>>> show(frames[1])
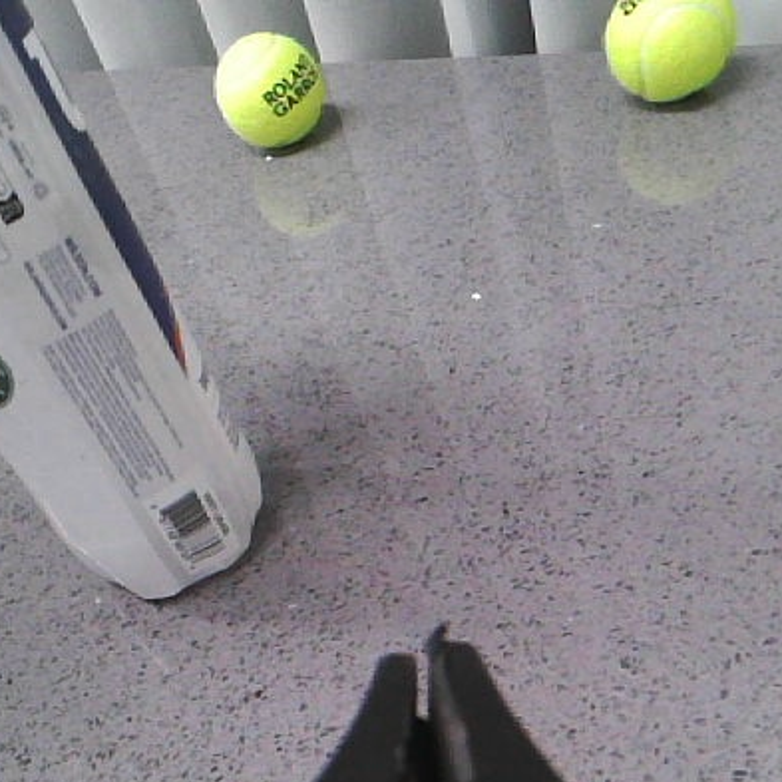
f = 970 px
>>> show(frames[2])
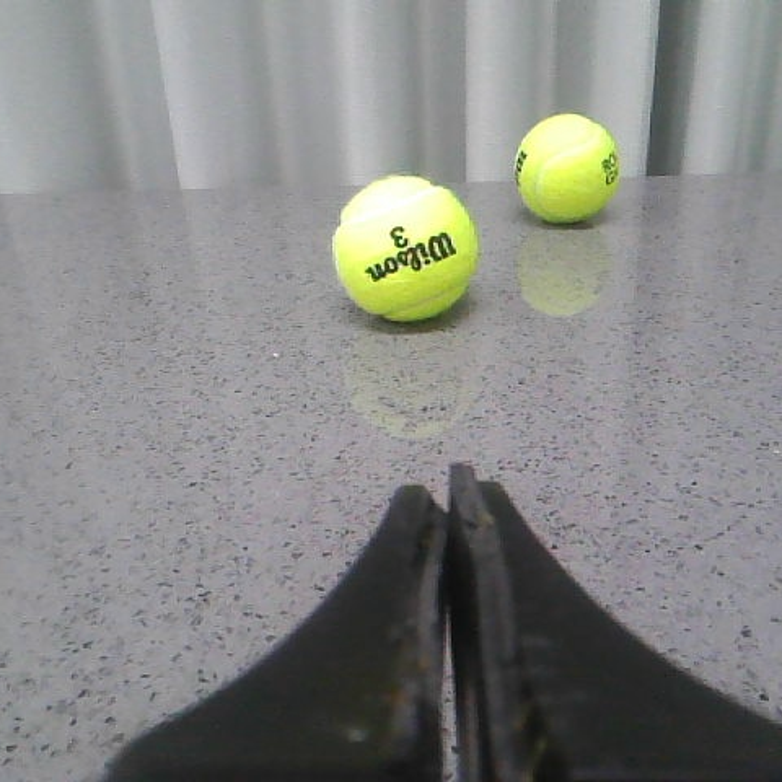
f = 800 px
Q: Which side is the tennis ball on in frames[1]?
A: left
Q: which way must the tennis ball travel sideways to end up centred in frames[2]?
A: left
